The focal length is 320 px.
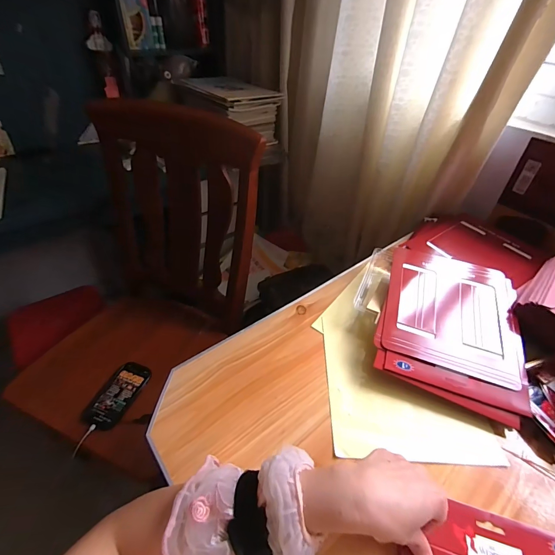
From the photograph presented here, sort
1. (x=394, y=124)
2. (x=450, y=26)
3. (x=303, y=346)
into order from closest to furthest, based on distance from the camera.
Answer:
(x=303, y=346), (x=450, y=26), (x=394, y=124)

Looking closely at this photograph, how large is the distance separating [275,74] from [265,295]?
2.364ft

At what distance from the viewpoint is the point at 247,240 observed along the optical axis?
0.749m

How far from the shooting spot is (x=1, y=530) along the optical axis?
1.024 meters

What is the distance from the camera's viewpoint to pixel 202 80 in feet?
3.407

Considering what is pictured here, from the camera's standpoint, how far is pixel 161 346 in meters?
0.870

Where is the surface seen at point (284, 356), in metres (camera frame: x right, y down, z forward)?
(0.010, 0.121, 0.488)

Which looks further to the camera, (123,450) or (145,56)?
(145,56)

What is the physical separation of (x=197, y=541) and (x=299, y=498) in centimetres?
9.3

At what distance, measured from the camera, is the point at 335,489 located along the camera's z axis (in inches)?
10.48

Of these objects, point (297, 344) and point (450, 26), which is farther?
point (450, 26)

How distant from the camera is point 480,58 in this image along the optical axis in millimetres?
637

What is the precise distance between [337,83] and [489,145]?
1.485 feet

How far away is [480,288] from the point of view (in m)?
0.546

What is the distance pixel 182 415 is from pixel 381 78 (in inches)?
33.07

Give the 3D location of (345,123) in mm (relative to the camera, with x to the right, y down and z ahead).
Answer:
(203, -462, 960)

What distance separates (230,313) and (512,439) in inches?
25.00

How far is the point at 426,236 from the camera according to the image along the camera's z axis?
69.6 cm

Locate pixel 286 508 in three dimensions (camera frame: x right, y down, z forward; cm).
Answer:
(0.7, 18.8, 26.1)

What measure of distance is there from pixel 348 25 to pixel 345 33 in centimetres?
1.7

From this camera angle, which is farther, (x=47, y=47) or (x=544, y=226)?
(x=47, y=47)

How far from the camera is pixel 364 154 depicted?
0.881m

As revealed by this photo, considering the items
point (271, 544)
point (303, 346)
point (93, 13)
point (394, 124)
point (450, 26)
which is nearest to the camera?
point (271, 544)
